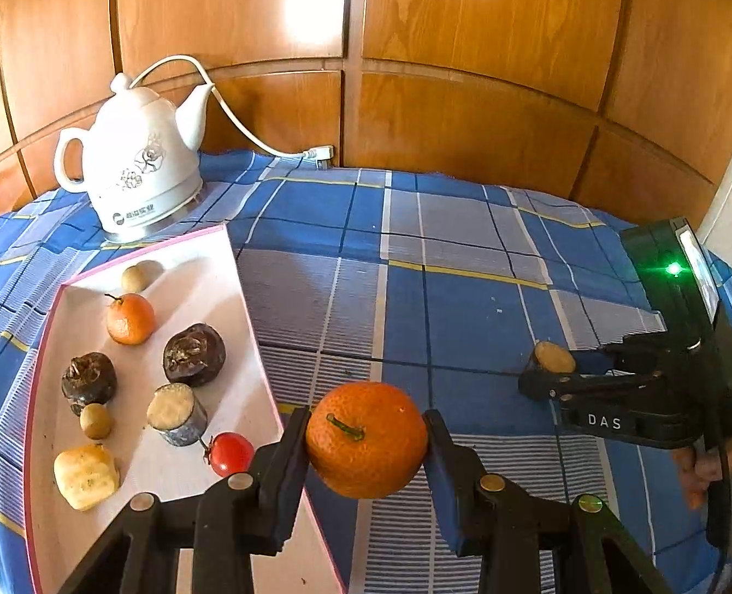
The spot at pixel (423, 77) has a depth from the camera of 39 cm.
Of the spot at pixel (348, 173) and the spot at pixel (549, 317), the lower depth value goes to the spot at pixel (549, 317).
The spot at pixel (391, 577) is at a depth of 13 cm.
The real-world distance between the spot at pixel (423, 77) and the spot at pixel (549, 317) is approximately 35 cm.
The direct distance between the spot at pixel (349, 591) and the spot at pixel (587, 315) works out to 32 cm.
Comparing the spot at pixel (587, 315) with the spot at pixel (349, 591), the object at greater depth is the spot at pixel (587, 315).
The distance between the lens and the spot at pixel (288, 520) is 7 cm.
